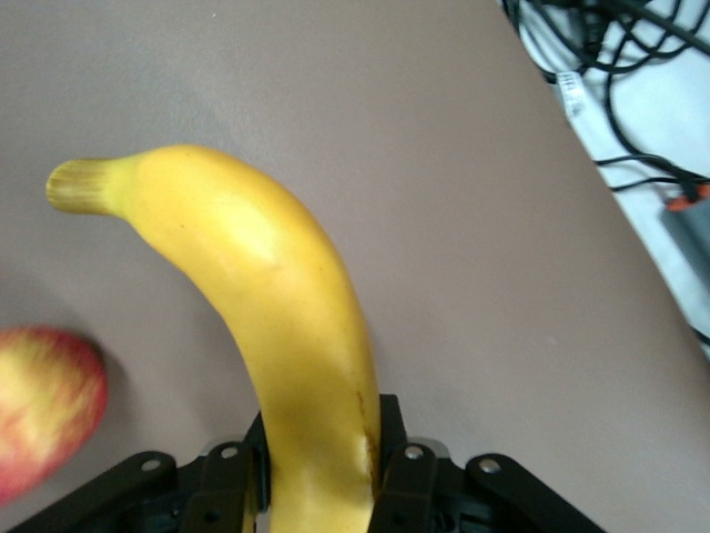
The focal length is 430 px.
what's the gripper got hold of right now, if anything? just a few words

a yellow banana

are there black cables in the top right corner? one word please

yes

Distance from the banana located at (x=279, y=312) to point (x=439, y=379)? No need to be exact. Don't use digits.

Eighteen centimetres

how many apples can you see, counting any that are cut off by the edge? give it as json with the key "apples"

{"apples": 1}

